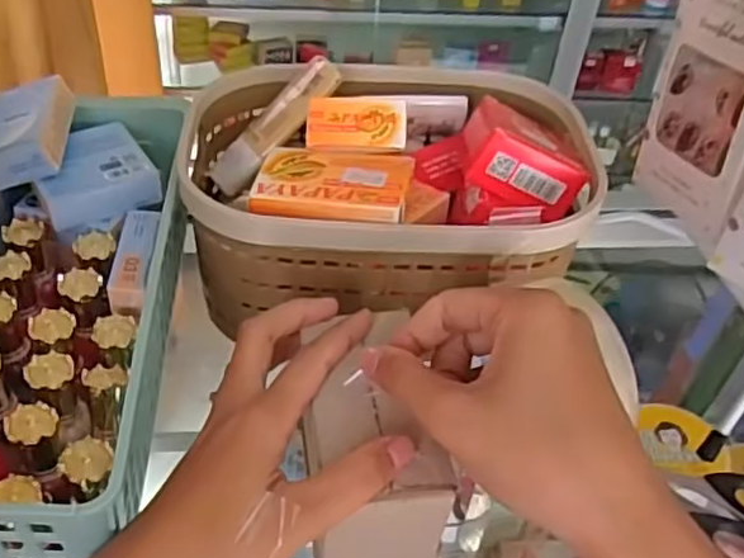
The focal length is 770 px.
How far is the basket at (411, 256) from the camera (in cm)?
42.1
